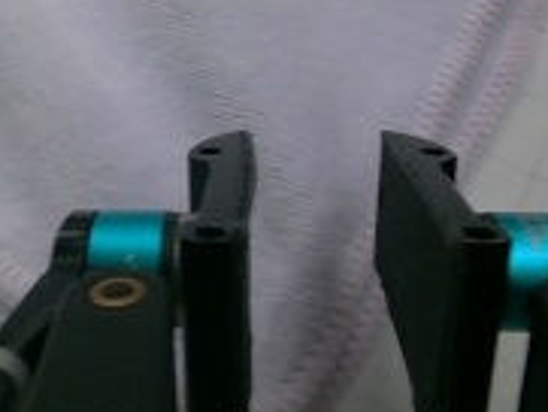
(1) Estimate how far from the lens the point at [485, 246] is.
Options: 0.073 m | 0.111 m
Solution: 0.073 m
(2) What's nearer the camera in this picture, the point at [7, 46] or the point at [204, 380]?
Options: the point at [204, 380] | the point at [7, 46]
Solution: the point at [204, 380]
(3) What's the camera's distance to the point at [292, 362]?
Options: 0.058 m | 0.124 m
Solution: 0.124 m
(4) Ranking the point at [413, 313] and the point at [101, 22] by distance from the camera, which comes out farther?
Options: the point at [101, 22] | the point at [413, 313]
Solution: the point at [101, 22]
